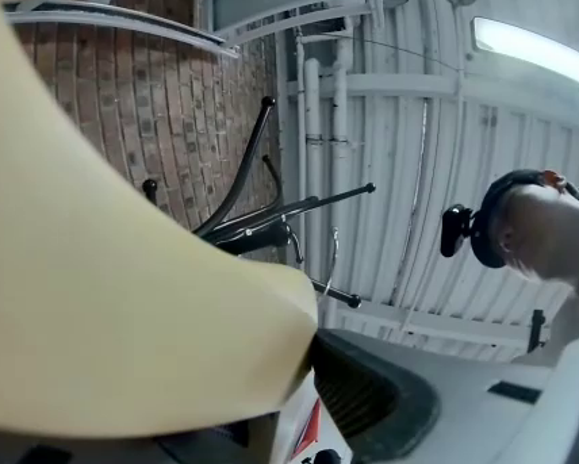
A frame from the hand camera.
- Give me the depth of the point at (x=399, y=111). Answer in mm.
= 1217
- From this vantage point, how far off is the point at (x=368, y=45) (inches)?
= 43.1
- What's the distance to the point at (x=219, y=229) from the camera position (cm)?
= 27.1
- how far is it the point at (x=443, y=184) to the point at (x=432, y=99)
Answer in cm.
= 61.0
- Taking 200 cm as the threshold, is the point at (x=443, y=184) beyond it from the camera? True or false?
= False.
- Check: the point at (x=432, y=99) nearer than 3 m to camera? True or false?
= True.
